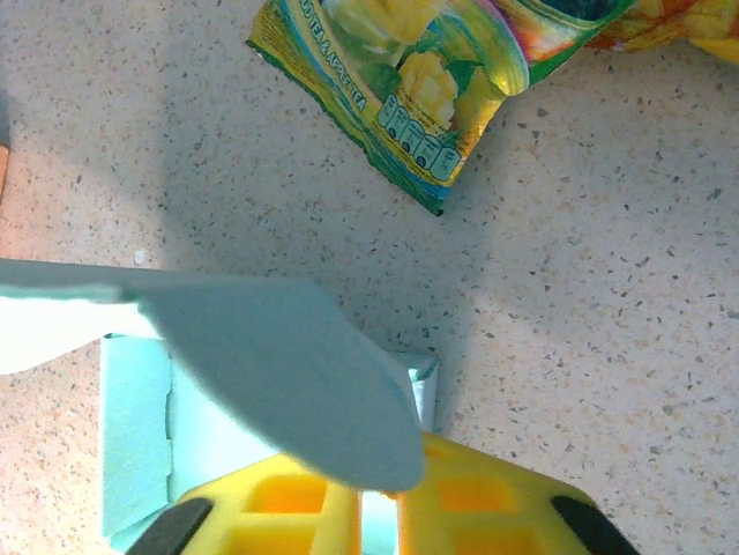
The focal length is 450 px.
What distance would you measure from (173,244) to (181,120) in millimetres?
67

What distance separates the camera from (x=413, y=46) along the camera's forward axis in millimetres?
162

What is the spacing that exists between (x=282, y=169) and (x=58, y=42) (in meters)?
0.17

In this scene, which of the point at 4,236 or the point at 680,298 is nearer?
the point at 680,298

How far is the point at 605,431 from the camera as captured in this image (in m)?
0.18

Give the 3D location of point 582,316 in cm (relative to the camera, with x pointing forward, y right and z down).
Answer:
(18.5, 8.7, 1.4)

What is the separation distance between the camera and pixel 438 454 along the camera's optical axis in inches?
3.02

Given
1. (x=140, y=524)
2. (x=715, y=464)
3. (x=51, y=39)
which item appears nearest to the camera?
(x=715, y=464)

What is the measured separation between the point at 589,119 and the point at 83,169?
0.27 metres

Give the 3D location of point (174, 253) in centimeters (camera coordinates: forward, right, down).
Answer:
(24.6, -10.7, -1.6)

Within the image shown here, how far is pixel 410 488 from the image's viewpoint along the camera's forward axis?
65mm

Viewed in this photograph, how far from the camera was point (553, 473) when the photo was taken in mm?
191

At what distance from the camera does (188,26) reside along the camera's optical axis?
9.37 inches

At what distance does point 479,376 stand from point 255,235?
0.13m

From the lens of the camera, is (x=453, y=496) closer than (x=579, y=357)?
Yes

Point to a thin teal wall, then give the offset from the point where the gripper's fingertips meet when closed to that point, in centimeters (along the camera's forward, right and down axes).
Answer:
(379, 520), offset (11.9, 0.2, 7.8)

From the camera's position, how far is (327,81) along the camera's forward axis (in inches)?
7.75

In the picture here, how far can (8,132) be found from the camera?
0.28 meters
